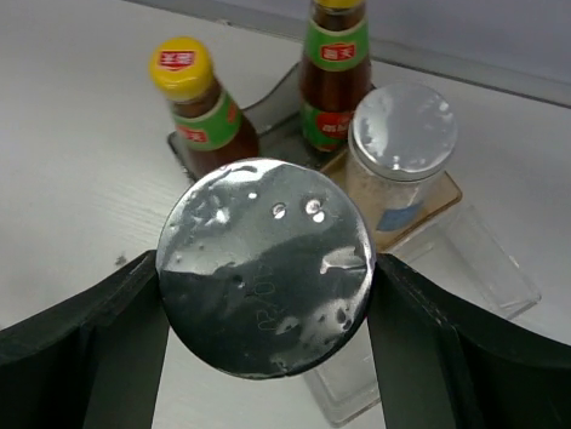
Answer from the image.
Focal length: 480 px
**Pick the farther one: the silver-lidded shaker at (266, 267) or the stepped rack at (483, 272).**
stepped rack

**How far does the spot at pixel (378, 147) lie from the point of view of this shot, in cm? Number only.**
25.8

**Depth reading at the spot at pixel (41, 371), in cm? Number only.**
6.6

**How far is the spot at pixel (32, 234) from me, looking through this camera, in cm? Number only.**
42.3

**In this image, which is closer: the spot at pixel (507, 324) or the spot at pixel (194, 190)?**
spot at pixel (507, 324)

**Depth check: is the spot at pixel (366, 76) in front of the spot at pixel (198, 202) from the camera's point of view?**
nope

